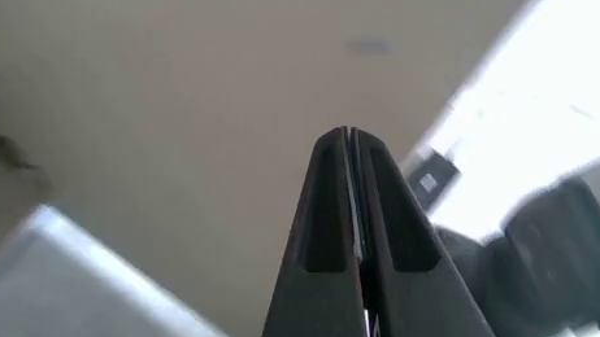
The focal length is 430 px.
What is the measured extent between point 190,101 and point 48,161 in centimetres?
26.6

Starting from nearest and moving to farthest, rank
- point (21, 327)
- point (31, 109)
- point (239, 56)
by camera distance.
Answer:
1. point (239, 56)
2. point (31, 109)
3. point (21, 327)

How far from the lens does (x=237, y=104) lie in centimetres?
35.1

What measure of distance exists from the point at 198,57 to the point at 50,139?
0.260 metres

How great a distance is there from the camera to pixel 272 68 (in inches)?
12.14

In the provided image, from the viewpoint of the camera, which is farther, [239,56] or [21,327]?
[21,327]

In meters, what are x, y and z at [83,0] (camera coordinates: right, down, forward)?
(-0.155, -0.121, 0.308)

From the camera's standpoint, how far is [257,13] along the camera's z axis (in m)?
0.277

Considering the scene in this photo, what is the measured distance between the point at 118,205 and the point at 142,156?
15.1 cm

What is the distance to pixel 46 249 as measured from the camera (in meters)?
0.741

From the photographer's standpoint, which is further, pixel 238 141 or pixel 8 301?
pixel 8 301

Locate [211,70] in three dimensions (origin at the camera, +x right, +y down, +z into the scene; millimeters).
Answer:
(-69, -76, 330)

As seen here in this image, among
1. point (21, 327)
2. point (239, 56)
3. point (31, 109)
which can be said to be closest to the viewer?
point (239, 56)

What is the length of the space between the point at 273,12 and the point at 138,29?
4.40 inches

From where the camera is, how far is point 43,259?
0.728m

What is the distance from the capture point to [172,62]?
336mm

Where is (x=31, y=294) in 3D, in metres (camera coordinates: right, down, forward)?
(-0.431, 0.203, 0.696)

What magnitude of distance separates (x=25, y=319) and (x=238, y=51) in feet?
2.047

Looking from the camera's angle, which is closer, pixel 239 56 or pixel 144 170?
pixel 239 56

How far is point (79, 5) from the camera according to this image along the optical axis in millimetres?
313

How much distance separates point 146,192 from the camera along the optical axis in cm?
52.3

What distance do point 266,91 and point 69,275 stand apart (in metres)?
0.591

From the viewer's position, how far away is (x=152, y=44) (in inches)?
12.79
